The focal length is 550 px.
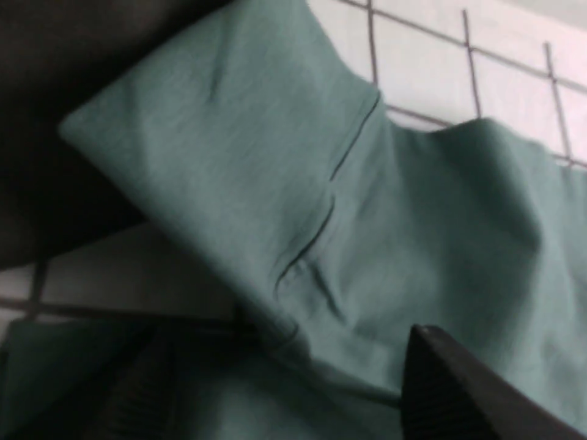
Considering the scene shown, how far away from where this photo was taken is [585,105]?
247 mm

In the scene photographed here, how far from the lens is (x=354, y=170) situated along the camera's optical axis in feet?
0.51

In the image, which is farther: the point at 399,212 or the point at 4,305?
the point at 399,212

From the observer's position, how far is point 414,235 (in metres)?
0.16

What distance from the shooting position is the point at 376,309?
14.3 cm

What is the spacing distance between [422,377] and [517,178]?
0.09 m

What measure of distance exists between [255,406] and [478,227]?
89 mm

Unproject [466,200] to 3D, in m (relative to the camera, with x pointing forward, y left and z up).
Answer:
(0.173, -0.054, 0.006)

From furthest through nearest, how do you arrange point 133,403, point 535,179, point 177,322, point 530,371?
point 535,179 → point 530,371 → point 177,322 → point 133,403

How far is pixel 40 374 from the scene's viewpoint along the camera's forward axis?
103 millimetres

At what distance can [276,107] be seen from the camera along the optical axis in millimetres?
122

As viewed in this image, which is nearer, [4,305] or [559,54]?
[4,305]

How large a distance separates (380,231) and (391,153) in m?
0.03

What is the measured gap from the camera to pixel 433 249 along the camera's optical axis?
0.16 m

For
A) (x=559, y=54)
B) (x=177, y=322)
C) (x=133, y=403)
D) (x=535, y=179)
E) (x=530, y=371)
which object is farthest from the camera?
(x=559, y=54)

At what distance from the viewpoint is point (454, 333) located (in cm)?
15.3

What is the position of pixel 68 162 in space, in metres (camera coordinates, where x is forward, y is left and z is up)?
(0.103, 0.042, 0.011)

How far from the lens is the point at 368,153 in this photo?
0.515 ft

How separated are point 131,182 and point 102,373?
33 millimetres

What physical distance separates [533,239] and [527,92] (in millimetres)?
89

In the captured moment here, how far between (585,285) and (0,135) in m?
0.18

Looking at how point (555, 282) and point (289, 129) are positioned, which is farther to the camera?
point (555, 282)

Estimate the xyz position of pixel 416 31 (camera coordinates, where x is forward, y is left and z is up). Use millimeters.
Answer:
(208, -46, 70)
